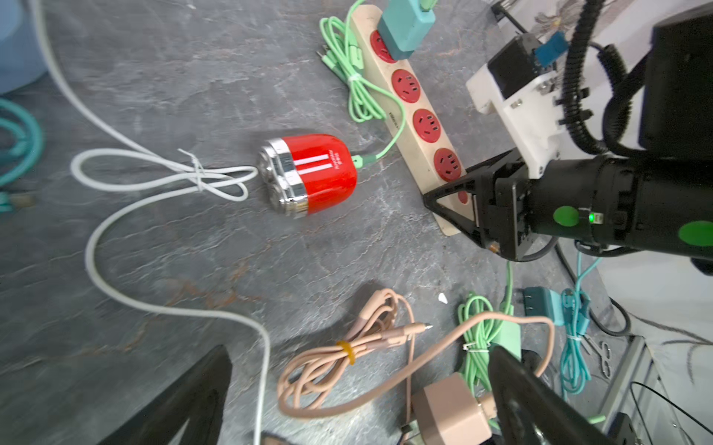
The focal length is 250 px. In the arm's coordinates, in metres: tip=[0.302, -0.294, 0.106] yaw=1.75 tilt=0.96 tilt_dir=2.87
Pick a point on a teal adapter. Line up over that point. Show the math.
Teal adapter: pixel (404, 23)
Where the gripper would land: (291, 343)
Offset right in the picture ≈ 0.059 m
Offset up in the picture ≈ 0.253 m
Picture right, in the arm's axes = (cos(yaw), sin(yaw)) = (cos(1.75), sin(1.75)) = (-0.178, 0.984)
Picture up, in the arm's axes = (-sin(yaw), cos(yaw)) = (-0.984, -0.178)
Move = offset right × picture right + offset up × picture up = 0.059 × (-0.178, 0.984) + 0.253 × (-0.984, -0.178) = (-0.259, 0.013) m
New position = tip + move = (0.302, -0.294) + (-0.259, 0.013) = (0.043, -0.281) m
Length of the move = √((-0.259)² + 0.013²) = 0.259 m
Lined up to begin with (within 0.02 m)? 0.259 ≥ 0.02, so no
